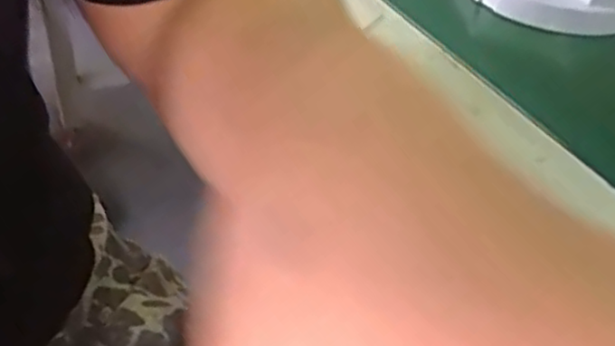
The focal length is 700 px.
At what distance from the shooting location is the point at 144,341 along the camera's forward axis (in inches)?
13.85

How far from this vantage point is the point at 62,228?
1.117 ft

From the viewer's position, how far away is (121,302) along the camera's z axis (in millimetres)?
379

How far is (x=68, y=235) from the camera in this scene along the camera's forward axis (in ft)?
1.130

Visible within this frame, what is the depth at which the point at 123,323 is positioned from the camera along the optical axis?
1.187 feet

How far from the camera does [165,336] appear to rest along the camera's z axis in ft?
1.168

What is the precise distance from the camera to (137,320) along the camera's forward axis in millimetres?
366
